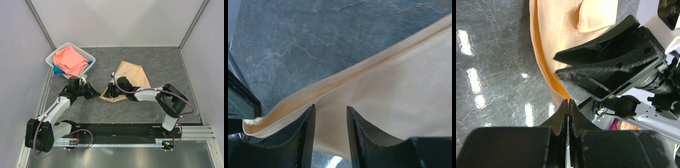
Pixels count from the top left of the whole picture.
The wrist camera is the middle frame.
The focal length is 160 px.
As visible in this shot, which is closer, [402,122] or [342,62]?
[402,122]

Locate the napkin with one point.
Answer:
(397, 96)

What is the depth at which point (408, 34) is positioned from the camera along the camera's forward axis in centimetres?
16.6

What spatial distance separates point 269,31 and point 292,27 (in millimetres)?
81

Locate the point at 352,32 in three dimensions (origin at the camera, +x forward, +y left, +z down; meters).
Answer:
(0.207, -0.016, -0.066)

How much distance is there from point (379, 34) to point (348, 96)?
0.272 ft

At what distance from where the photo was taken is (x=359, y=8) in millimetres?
202

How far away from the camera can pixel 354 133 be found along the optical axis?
9.9cm

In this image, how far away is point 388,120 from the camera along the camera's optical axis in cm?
17.4

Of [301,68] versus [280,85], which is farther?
[280,85]

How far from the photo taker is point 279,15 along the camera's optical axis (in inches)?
12.19

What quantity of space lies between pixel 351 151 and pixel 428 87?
0.097m

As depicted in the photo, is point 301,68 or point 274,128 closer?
point 274,128

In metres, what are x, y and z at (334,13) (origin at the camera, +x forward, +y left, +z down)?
(0.226, 0.008, -0.102)

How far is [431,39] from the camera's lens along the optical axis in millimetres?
151

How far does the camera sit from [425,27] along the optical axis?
0.157 meters

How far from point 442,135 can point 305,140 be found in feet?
0.418

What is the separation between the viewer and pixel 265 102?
0.339m
